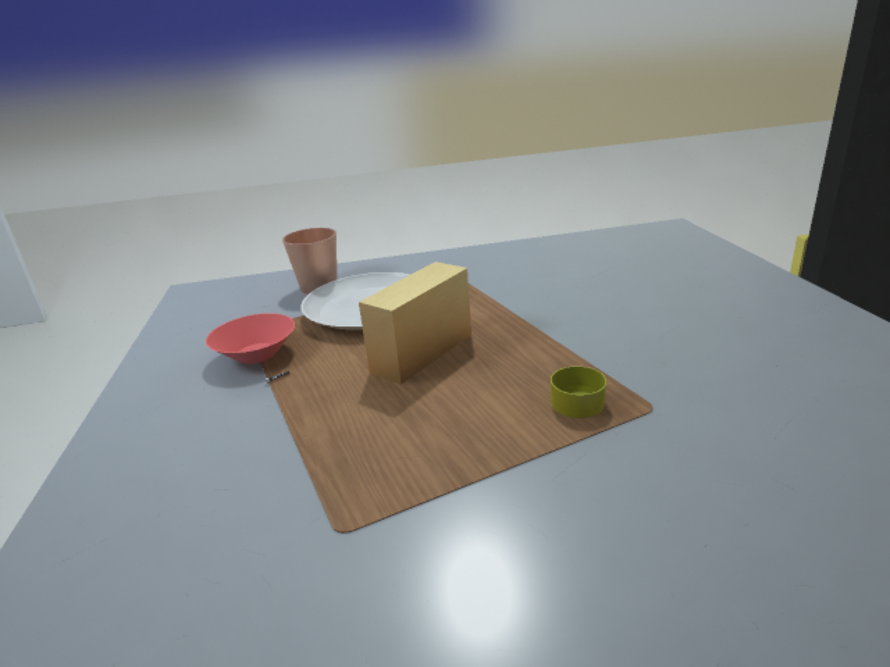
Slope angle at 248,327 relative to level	47 degrees
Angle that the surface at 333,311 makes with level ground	0 degrees
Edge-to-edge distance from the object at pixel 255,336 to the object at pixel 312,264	13 cm
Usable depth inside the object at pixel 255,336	3 cm
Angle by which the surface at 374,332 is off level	90 degrees
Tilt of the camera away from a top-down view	63 degrees
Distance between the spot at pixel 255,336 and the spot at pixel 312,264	16 cm
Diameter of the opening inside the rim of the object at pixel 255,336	10 cm
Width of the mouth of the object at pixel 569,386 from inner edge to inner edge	5 cm
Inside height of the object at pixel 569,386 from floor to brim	2 cm
